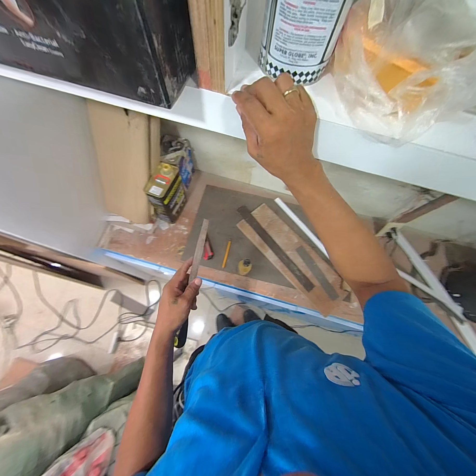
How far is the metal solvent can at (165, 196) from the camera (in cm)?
97.0
